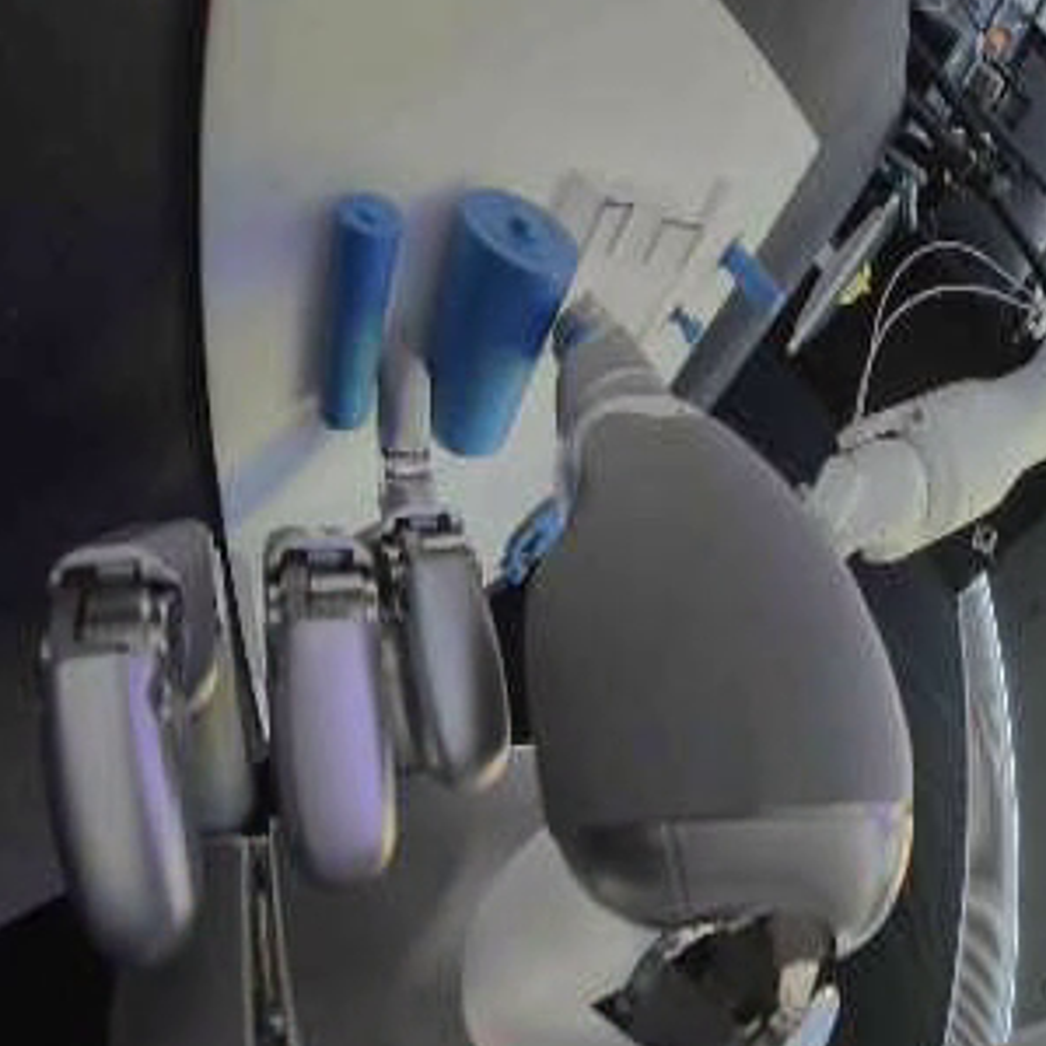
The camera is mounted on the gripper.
Please work out how wide the blue cylinder at (505, 274) is. (Unit: centimetres) A rough figure will do. -> 3 centimeters
distance from camera to the blue cylinder at (505, 274)? (Unit: centimetres) A rough figure will do. -> 11 centimeters
